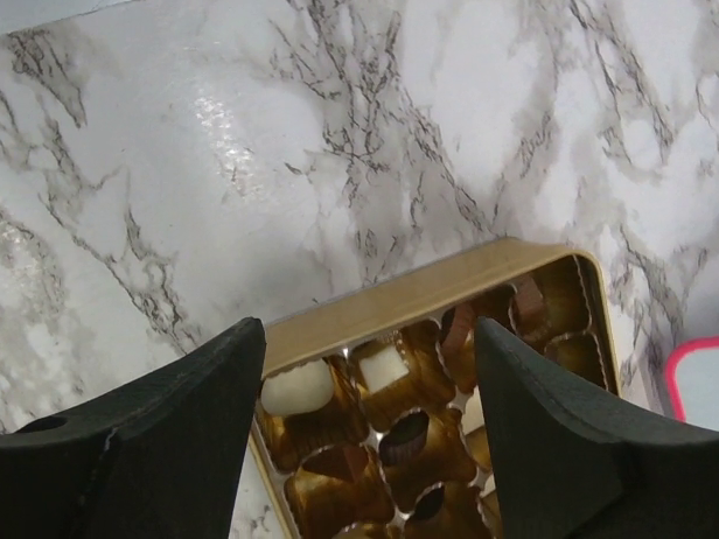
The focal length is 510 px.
the chocolate at (403, 442) width (real): 2.6 cm
the chocolate at (403, 442) z distance from camera: 23.8 cm
the gold tin z-depth: 23.0 cm
